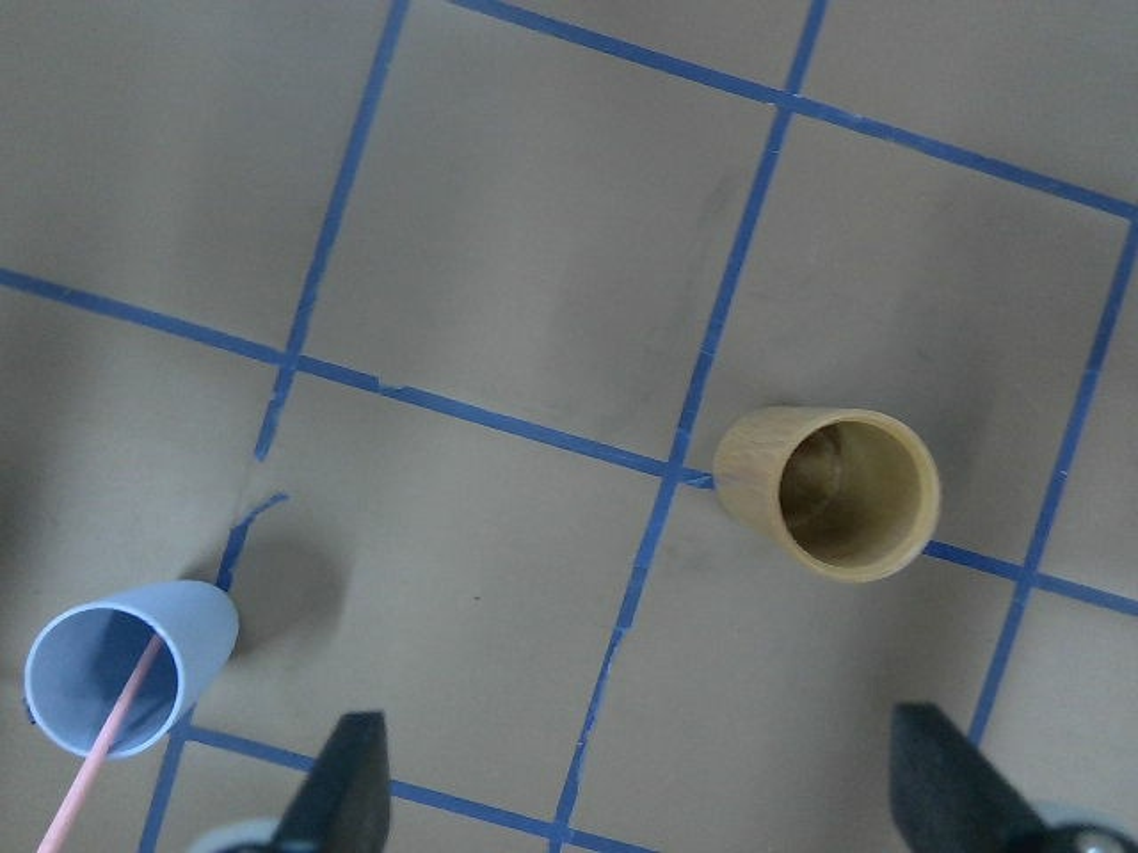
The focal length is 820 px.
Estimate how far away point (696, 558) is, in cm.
52.0
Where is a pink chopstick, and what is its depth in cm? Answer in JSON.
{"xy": [77, 795], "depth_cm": 38.4}
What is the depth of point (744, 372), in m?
0.517
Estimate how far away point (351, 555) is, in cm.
51.2
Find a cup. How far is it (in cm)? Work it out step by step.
Position in the image: (84, 656)
Edges: (112, 596), (158, 738)
Apparent size = √((158 − 112)² + (738 − 596)²) = 149 px
Physical size ≈ 7.6 cm
Depth = focal length × physical size ÷ apparent size = 820 × 7.6 ÷ 149 = 41.8 cm
